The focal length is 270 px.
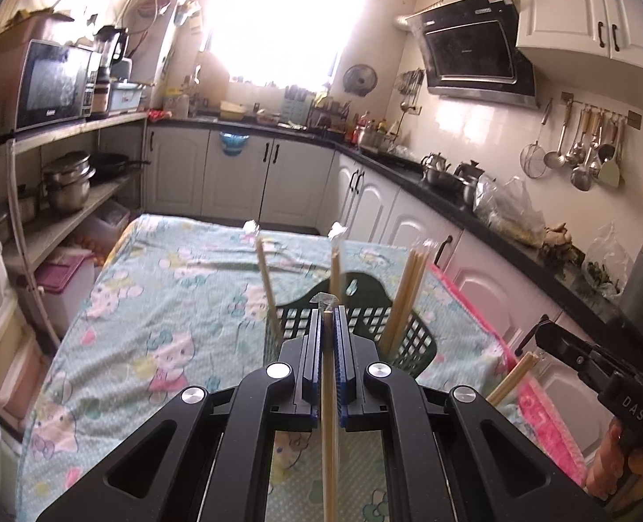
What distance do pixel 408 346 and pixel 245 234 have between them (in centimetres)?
46.2

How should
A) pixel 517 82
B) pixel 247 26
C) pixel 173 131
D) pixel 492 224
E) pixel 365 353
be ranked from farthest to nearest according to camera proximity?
pixel 247 26, pixel 173 131, pixel 517 82, pixel 492 224, pixel 365 353

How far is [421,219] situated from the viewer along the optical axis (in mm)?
912

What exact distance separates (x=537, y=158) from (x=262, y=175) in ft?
5.153

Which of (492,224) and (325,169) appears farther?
(325,169)

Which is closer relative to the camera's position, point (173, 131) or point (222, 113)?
point (173, 131)

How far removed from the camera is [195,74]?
53.84 inches

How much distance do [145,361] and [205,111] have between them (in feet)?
6.643

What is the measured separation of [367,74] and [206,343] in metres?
2.371

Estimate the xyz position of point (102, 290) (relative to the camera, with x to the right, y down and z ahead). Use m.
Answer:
(-0.361, 0.051, 0.341)

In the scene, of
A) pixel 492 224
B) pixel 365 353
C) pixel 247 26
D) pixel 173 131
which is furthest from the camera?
pixel 247 26

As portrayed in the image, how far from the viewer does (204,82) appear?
1.634m

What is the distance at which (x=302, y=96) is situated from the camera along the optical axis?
6.345ft

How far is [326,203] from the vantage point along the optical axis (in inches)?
71.73

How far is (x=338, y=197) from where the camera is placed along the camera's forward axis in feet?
5.371

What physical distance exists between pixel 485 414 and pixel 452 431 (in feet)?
0.033

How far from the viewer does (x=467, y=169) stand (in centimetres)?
115.8

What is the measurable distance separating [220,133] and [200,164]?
25.5cm

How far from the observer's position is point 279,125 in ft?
5.738

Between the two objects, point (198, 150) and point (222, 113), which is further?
point (222, 113)

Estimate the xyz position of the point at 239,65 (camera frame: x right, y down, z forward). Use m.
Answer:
(-0.676, -1.590, 1.723)

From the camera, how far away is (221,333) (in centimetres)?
36.0

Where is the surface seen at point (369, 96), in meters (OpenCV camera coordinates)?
(0.412, -1.413, 2.018)
